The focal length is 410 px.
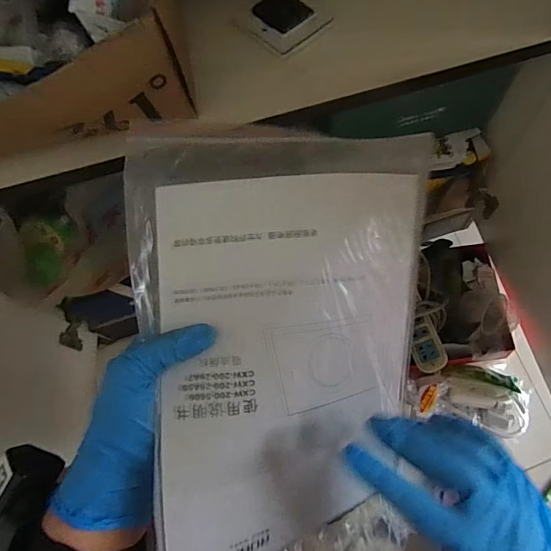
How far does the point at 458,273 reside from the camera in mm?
759

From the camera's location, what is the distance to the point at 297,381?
273 mm

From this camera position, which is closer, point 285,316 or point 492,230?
point 285,316

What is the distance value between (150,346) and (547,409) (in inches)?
30.94

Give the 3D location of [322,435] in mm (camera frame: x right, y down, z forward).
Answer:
(35, 113, 288)

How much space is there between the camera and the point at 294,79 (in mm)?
452

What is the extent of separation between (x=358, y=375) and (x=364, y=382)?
1.0 cm

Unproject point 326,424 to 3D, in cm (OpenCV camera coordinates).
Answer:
(3.8, 10.5, 28.8)

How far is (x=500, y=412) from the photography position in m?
0.711

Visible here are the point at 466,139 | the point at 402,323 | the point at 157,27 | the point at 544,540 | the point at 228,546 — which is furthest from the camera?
the point at 466,139

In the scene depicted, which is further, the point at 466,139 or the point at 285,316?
the point at 466,139

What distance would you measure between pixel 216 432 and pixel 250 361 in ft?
0.159

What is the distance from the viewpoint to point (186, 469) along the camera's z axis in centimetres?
26.6

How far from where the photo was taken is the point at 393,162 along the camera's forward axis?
28.0 centimetres

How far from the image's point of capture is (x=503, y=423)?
69.1cm

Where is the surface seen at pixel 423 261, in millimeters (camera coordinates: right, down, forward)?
(280, -26, 738)

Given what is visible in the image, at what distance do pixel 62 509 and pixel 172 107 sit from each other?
0.342 metres

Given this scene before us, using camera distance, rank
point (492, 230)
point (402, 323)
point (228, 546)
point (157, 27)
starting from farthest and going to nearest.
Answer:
1. point (492, 230)
2. point (157, 27)
3. point (402, 323)
4. point (228, 546)

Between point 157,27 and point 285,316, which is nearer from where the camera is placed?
point 285,316

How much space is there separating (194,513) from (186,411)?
0.208 feet

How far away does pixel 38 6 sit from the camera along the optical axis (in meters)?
0.388

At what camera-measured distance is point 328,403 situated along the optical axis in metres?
0.285
